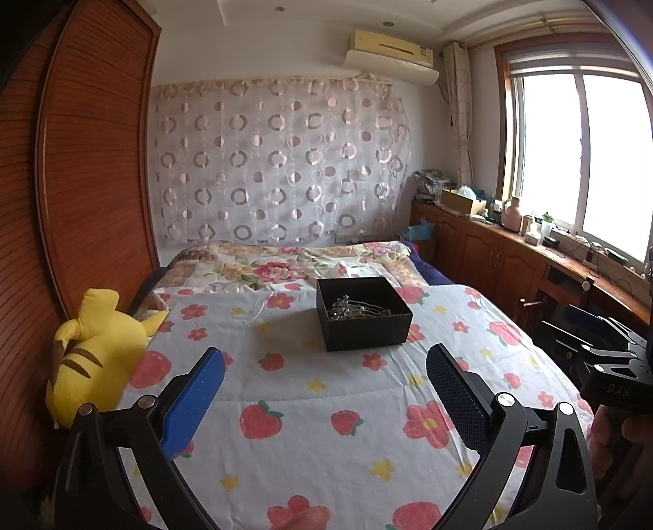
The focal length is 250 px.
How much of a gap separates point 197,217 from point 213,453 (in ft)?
6.979

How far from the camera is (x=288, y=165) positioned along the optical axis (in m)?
1.934

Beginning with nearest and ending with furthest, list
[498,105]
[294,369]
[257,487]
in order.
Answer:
[257,487] < [294,369] < [498,105]

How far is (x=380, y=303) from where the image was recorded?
45.4 centimetres

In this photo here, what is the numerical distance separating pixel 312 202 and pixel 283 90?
3.429ft

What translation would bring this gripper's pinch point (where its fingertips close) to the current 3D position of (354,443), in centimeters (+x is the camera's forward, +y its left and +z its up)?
(9.2, -3.0, -14.1)

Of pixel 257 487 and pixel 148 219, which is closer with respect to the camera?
pixel 257 487

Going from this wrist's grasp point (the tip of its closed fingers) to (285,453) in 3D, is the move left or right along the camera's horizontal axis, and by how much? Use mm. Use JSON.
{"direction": "left", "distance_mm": 42}

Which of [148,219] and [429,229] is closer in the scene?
[148,219]

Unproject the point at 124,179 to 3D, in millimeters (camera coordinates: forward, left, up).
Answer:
(769, 881, 426)

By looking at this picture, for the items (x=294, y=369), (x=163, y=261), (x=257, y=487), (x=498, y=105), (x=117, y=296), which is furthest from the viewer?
(x=163, y=261)

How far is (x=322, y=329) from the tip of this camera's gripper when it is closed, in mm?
269

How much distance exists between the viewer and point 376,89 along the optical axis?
174.5cm

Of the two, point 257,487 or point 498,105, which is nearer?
point 257,487

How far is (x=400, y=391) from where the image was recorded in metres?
0.288

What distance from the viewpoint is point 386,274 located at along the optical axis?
1245 mm

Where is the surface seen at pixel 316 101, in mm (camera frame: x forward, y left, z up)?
(1726, 78, 1474)

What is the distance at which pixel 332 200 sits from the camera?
214.2cm

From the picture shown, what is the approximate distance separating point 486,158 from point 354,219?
1.365 meters

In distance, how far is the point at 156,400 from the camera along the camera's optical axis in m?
0.061

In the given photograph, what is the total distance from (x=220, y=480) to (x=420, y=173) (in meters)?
2.507

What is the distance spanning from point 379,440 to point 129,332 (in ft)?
2.083

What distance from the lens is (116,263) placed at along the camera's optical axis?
0.765m

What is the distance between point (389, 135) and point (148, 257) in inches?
82.23

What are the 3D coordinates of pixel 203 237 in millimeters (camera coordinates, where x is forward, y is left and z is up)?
(2024, 1089, 351)

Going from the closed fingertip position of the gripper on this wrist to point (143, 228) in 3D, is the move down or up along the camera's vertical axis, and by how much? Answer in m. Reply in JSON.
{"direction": "up", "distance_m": 0.278}

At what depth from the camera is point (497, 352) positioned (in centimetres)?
34.2
